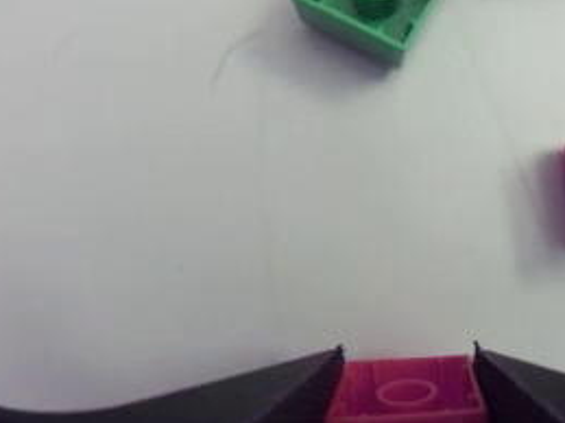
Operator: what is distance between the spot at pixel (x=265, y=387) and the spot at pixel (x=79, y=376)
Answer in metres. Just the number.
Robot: 0.106
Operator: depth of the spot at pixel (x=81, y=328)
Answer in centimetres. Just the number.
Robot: 15.0
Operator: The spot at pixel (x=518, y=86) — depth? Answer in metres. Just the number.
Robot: 0.124
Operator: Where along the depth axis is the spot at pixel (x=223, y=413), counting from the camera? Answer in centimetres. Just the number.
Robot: 6.1
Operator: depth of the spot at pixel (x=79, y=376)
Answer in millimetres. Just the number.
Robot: 151
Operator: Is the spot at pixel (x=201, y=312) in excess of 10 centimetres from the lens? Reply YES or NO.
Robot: YES
